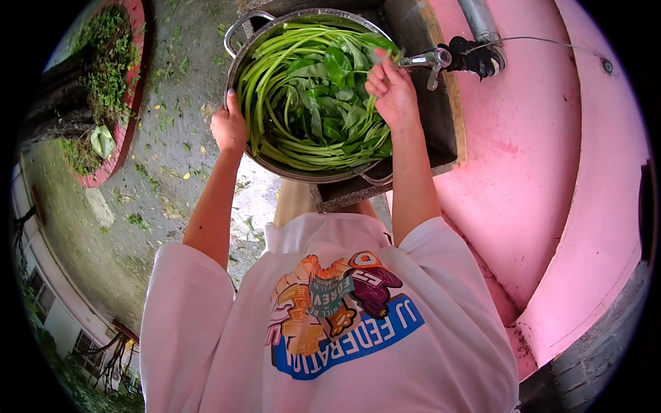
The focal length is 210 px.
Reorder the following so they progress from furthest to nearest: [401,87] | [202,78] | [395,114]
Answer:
[202,78] > [395,114] > [401,87]

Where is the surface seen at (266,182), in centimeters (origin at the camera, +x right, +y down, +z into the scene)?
(-43.4, -19.8, 133.0)

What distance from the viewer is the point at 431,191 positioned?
0.302 metres

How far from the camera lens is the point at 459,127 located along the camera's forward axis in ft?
1.509

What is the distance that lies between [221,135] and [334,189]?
336mm

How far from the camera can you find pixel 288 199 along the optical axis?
677 mm

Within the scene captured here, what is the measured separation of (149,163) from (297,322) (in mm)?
1845

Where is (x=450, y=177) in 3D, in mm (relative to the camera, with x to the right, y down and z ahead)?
(414, -125, 657)

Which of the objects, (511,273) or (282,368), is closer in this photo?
(282,368)

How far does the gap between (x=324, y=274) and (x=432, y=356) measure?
19.1cm

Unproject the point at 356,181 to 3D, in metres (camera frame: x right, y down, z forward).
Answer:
(0.067, -0.086, 0.579)

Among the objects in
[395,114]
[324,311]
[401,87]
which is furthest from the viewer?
[395,114]

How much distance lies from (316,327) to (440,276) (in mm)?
165

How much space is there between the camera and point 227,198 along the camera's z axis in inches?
11.80

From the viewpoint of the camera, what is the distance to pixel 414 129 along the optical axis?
0.979 ft

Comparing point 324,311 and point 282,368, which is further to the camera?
point 324,311

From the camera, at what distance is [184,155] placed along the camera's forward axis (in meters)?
1.208

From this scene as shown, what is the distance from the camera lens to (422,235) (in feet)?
0.971

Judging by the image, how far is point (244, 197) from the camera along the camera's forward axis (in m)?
1.373

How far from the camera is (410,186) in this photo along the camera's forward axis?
310 mm

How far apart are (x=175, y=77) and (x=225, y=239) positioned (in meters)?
1.432

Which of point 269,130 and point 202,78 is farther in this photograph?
point 202,78

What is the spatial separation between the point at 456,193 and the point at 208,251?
72.8 centimetres
